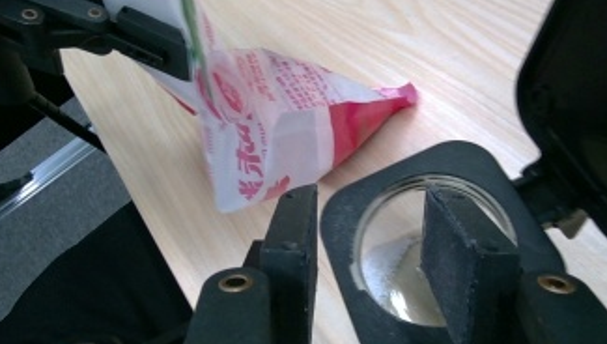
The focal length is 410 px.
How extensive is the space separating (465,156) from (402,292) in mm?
58

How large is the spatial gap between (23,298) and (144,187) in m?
0.207

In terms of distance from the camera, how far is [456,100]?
0.262 m

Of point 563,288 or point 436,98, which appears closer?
point 563,288

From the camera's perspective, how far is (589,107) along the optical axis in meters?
0.116

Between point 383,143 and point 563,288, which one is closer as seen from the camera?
point 563,288

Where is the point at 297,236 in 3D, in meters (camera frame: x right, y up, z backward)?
(-0.001, -0.013, -0.079)

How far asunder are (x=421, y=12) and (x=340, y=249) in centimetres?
23.1

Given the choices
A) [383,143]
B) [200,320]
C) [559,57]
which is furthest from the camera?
[383,143]

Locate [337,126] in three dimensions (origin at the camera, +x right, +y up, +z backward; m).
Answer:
(0.019, 0.025, -0.220)

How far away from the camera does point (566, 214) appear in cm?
13.1

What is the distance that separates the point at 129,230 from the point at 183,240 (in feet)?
0.511

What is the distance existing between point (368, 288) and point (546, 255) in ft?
0.201

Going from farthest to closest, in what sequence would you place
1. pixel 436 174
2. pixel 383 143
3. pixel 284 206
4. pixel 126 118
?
1. pixel 126 118
2. pixel 383 143
3. pixel 436 174
4. pixel 284 206

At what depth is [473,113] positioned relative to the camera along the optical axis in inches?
9.97

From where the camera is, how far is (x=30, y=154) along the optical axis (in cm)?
144.1

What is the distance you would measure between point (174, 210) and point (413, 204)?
0.192 meters

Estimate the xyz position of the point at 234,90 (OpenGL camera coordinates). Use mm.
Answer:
(-32, 38, -198)

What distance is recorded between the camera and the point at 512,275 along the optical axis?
69mm

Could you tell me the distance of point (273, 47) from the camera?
1.117 ft

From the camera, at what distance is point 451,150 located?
0.512 ft

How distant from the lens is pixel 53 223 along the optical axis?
1234 millimetres

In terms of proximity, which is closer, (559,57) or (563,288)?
(563,288)
